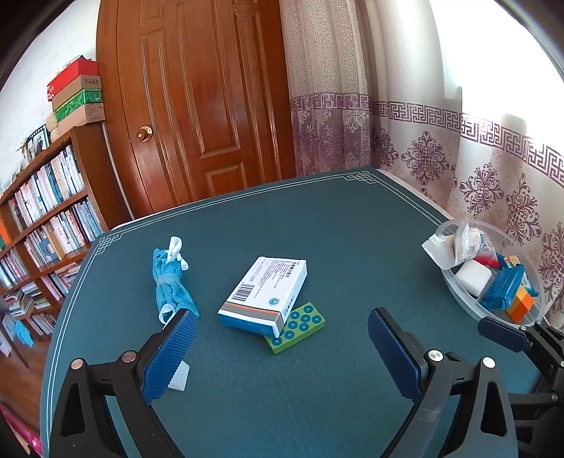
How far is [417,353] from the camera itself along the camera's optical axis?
0.07 meters

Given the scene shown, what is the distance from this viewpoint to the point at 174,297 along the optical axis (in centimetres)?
21.7

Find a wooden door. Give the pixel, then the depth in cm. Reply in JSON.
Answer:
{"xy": [211, 105], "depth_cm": 73.5}

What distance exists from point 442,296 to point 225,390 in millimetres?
272

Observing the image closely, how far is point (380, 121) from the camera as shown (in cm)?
52.5

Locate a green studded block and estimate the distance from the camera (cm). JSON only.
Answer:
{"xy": [298, 327], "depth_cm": 20.4}

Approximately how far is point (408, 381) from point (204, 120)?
3.263 ft

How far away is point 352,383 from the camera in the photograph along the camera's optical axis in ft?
0.54

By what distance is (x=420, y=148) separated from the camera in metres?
0.43

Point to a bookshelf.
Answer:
(46,225)

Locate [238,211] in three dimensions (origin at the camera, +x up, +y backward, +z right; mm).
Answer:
(70, -417, -89)

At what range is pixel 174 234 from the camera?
0.38 metres

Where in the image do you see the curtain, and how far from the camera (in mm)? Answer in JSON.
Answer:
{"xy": [458, 169], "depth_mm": 298}

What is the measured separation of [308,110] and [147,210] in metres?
0.85

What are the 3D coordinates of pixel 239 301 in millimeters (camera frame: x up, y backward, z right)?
(-56, -217, -46)

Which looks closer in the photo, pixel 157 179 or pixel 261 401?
pixel 261 401

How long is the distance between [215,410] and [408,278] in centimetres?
26.9

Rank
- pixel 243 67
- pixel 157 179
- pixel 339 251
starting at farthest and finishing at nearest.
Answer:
pixel 157 179
pixel 243 67
pixel 339 251

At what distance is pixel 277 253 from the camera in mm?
314

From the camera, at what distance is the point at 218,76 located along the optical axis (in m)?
0.67

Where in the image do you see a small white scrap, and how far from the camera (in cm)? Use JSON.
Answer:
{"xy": [179, 377], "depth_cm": 17.2}

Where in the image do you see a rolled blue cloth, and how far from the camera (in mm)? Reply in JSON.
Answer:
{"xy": [169, 282], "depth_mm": 239}

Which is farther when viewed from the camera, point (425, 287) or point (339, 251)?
point (339, 251)
